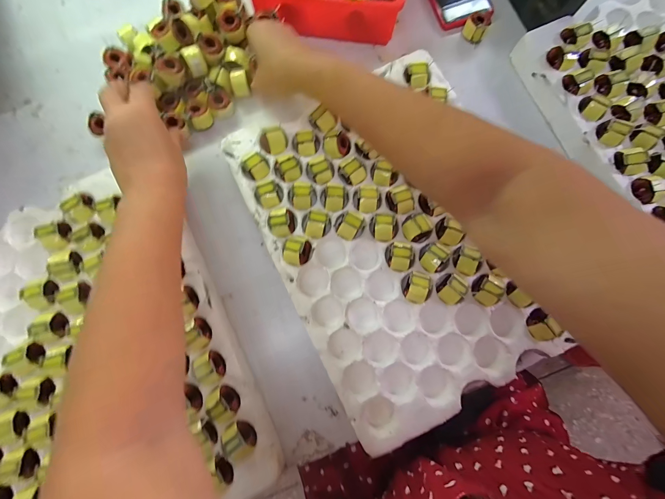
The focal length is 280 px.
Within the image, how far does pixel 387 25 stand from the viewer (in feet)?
1.188

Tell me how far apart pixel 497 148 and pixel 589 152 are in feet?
0.873

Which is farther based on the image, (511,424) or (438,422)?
(511,424)

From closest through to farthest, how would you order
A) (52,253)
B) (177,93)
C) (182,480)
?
1. (182,480)
2. (52,253)
3. (177,93)

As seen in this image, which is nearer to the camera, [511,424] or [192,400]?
[192,400]

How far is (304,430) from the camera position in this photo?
0.309 meters

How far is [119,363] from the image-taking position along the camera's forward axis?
7.13 inches

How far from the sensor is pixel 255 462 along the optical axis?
274 mm

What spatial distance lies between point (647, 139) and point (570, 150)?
70 millimetres

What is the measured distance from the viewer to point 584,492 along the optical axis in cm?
16.8

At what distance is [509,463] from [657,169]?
362mm

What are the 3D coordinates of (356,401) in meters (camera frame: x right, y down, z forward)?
(0.024, 0.156, 0.288)

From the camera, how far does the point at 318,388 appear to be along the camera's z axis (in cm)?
32.0

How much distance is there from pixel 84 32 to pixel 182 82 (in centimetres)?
19.6

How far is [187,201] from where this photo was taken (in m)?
0.350

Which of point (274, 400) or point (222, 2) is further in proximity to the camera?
point (222, 2)

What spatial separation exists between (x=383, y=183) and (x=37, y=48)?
51.0 centimetres

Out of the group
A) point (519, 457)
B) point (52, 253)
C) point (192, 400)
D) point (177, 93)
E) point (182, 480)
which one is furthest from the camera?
point (177, 93)

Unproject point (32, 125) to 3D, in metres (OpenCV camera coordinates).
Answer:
(-0.393, -0.162, 0.367)

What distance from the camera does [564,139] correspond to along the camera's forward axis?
358 millimetres

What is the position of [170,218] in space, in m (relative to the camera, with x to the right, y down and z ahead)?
(-0.139, -0.027, 0.241)

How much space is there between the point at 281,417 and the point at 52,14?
2.025ft

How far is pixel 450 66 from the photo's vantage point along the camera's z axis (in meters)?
0.402
